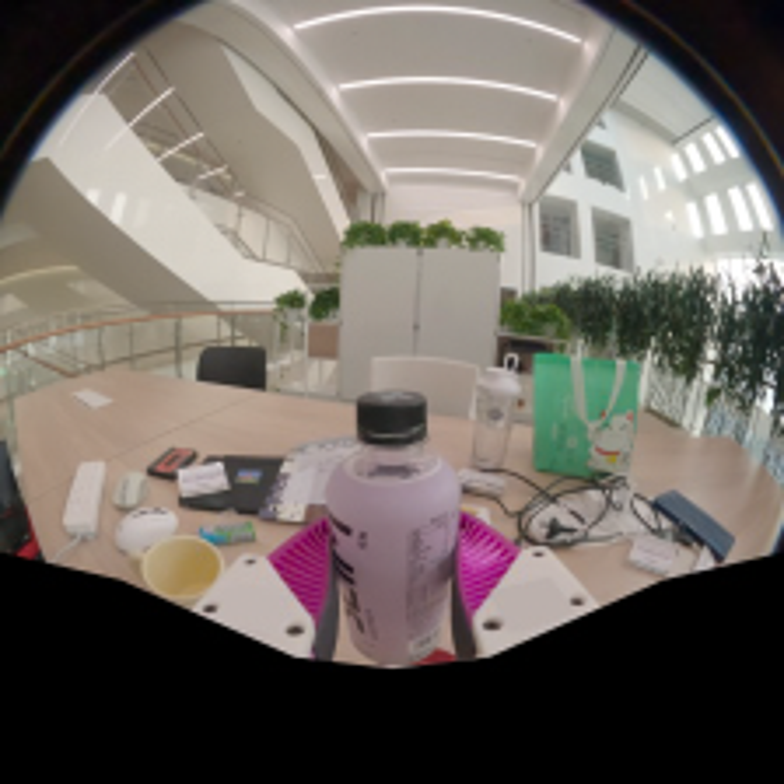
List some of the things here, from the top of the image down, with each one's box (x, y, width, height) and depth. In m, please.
1. green potted plant: [388, 220, 36, 28], 2.736 m
2. green potted plant: [424, 220, 42, 28], 2.709 m
3. green potted plant: [343, 220, 45, 28], 2.740 m
4. green potted plant: [466, 228, 38, 24], 2.663 m
5. green potted plant: [308, 287, 32, 35], 3.150 m
6. green potted plant: [276, 290, 32, 32], 3.100 m
7. green potted plant: [500, 298, 70, 45], 2.765 m
8. black chair: [196, 346, 70, 42], 1.497 m
9. green gift bag: [532, 354, 108, 126], 0.531 m
10. white chair: [371, 357, 109, 59], 1.038 m
11. clear plastic bottle: [472, 368, 50, 101], 0.546 m
12. clear plastic bottle: [326, 392, 136, 273], 0.093 m
13. black notebook: [178, 455, 106, 59], 0.489 m
14. white power strip: [458, 469, 46, 28], 0.536 m
15. yellow paper cup: [140, 536, 84, 70], 0.221 m

